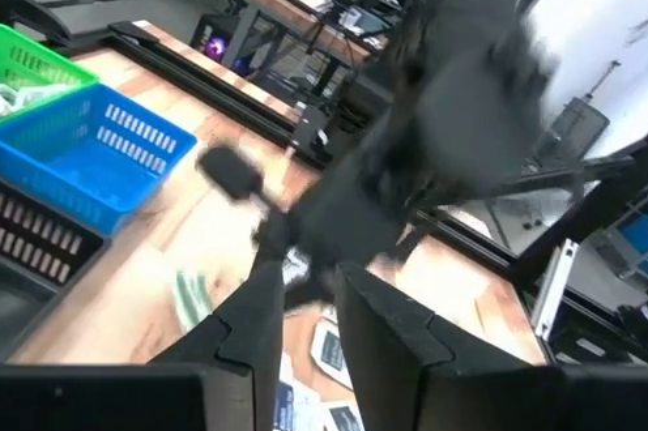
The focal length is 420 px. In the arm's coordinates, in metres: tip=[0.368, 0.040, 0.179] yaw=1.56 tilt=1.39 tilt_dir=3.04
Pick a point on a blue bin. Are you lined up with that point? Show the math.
Blue bin: pixel (89, 150)
Where the gripper would land if lowered vertically: below the picture
Error right in the picture ≈ -0.133 m
Error up in the picture ≈ 0.299 m
Picture right, in the arm's axes = (cos(yaw), sin(yaw)) = (cos(1.56), sin(1.56)) = (0.011, 1.000)
Picture up, in the arm's axes = (-sin(yaw), cos(yaw)) = (-1.000, 0.011)
Move = error right × picture right + error up × picture up = -0.133 × (0.011, 1.000) + 0.299 × (-1.000, 0.011) = (-0.300, -0.130) m
Target = tip + move = (0.368, 0.040) + (-0.300, -0.130) = (0.068, -0.090) m
Length of the move = √((-0.300)² + (-0.130)²) = 0.327 m
Lined up (within 0.02 m)? 0.327 ≥ 0.02, so no
